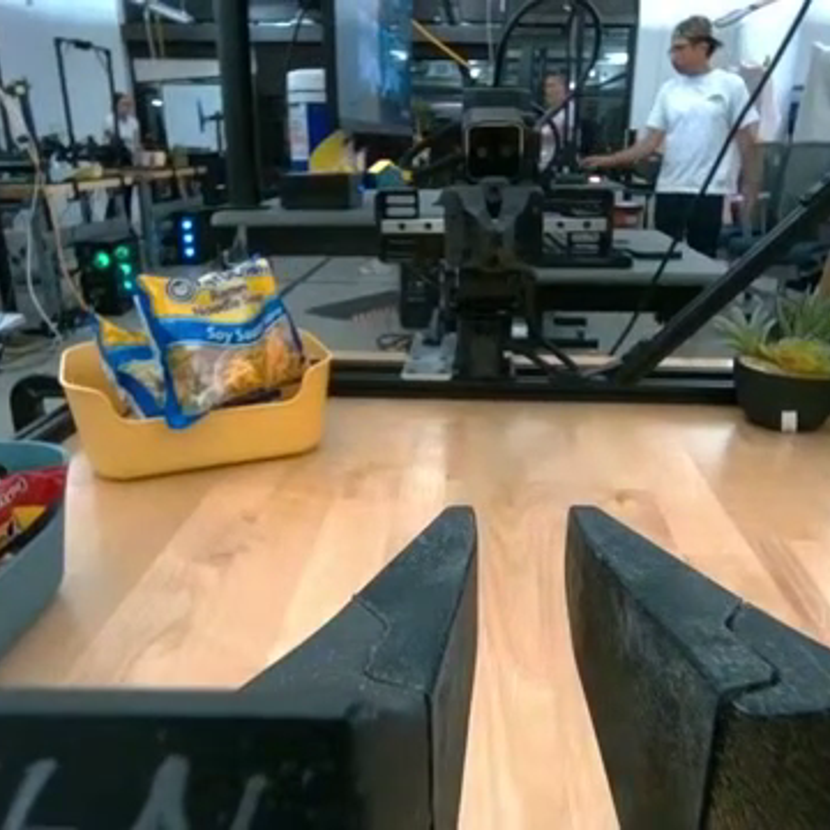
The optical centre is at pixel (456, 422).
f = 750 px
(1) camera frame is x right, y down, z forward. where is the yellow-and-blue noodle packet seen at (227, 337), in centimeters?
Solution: (-16.9, -6.3, 55.4)
